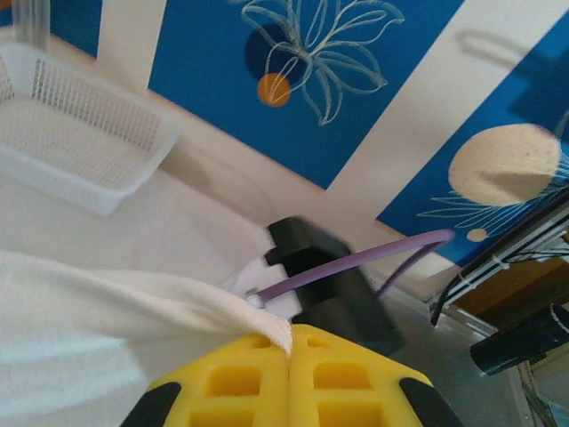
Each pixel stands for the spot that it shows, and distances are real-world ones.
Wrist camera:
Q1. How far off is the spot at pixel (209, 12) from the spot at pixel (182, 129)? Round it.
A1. 9in

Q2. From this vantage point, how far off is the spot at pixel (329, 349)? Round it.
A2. 3in

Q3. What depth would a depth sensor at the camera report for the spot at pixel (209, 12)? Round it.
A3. 23in

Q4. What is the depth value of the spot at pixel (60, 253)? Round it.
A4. 21in

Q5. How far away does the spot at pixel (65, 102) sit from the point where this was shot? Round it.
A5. 28in

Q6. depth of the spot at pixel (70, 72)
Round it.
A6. 26in

